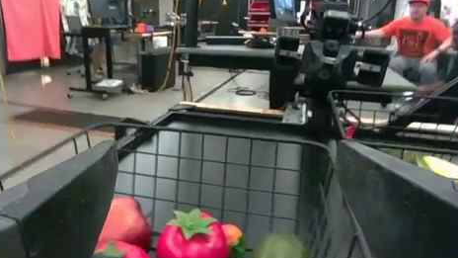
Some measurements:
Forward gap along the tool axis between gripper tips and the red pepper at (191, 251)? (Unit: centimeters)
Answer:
12.5 cm
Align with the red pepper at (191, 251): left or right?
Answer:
left
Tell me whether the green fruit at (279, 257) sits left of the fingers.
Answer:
nope
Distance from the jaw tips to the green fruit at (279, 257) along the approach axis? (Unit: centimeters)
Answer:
12.3 cm
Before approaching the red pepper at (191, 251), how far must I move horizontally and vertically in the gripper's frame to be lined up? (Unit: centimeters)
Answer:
left: 1.8 cm and down: 17.2 cm
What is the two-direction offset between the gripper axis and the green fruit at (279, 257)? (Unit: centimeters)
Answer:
right: 6.1 cm and down: 17.6 cm
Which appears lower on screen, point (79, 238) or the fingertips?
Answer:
point (79, 238)
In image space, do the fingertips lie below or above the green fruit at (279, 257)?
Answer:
above
